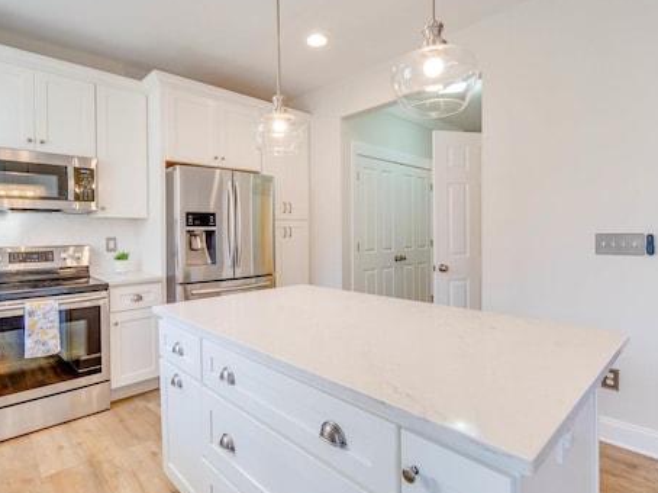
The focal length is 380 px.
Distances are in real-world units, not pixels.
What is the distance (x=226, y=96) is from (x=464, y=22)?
196 cm

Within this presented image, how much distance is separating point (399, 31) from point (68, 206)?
268 centimetres

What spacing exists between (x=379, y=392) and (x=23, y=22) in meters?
3.31

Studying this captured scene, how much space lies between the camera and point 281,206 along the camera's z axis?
3671 mm

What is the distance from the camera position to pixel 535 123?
242cm

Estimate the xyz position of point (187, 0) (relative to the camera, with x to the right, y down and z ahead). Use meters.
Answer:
(-0.89, -1.54, 2.29)

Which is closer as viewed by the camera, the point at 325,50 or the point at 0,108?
the point at 0,108

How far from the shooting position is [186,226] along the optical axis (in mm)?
2864

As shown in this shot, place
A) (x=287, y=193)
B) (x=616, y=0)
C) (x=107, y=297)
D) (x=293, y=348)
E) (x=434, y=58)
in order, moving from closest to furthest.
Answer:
(x=293, y=348) → (x=434, y=58) → (x=616, y=0) → (x=107, y=297) → (x=287, y=193)

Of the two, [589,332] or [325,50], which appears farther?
[325,50]

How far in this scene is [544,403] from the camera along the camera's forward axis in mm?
786

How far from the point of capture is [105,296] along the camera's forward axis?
2605 mm

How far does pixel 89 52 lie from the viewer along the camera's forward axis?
9.66 feet

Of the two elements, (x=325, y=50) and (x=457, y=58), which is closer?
(x=457, y=58)

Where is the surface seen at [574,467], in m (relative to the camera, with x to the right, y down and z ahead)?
(0.63, 0.57, 1.01)

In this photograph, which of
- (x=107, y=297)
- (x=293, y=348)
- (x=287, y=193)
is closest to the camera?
(x=293, y=348)

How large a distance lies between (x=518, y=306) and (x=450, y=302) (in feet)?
2.19

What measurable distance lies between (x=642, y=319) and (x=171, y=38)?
139 inches

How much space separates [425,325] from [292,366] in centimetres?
60

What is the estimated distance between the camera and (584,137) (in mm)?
2244

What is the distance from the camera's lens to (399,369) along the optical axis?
98cm

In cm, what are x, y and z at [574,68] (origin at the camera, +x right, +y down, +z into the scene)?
(146, -106, 226)

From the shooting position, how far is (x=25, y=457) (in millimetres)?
2095
